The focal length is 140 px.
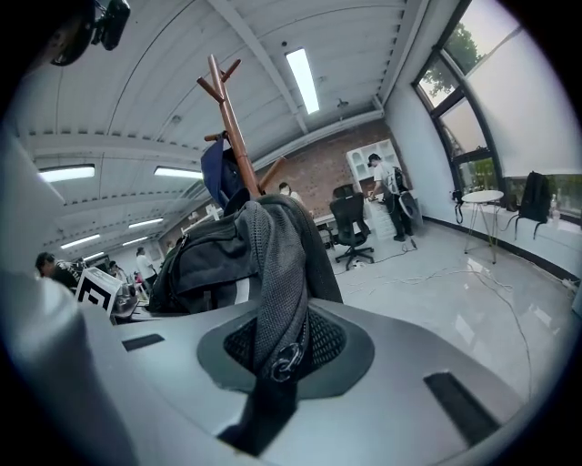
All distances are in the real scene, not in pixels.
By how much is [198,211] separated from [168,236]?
221.4cm

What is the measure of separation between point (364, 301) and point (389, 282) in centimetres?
39.2

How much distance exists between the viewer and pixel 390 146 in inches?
91.68

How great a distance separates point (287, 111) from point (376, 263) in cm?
294.8

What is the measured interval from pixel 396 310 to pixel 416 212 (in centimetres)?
178.6

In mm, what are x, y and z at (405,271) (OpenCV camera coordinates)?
(1356, 481, 1309)

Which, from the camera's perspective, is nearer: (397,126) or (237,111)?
(237,111)

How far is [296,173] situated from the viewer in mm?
3214

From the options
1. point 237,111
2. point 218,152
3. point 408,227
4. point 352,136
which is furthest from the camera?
point 352,136

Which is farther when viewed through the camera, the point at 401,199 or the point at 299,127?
the point at 299,127

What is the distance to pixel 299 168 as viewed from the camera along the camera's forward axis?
3.167 m

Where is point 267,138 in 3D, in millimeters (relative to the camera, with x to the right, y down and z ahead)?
(-507, -2097, 2771)

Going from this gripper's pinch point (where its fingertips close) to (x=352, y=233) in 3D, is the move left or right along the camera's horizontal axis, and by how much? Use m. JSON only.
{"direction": "right", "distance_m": 0.858}

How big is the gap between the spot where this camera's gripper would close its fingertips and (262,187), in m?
0.254

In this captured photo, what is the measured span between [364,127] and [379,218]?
214.3 centimetres

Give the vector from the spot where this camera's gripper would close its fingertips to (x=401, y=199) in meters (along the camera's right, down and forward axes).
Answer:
(1.814, -0.558, 1.740)

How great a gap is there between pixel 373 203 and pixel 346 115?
2190 mm

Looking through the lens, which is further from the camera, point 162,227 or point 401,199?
point 162,227

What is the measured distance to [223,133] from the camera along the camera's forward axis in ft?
0.927

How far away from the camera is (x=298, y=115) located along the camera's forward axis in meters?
2.011

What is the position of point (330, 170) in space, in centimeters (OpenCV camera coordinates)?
(93.9, -139.9, 297.4)

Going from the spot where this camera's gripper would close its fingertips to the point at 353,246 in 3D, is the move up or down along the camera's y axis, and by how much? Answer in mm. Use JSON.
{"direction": "down", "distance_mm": 159}

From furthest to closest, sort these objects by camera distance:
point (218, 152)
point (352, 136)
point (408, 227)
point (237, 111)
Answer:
point (352, 136), point (408, 227), point (237, 111), point (218, 152)

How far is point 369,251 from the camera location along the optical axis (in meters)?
2.146

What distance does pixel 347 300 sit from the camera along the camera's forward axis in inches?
51.94

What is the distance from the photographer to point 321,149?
2.909 m

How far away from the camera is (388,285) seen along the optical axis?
1.251 metres
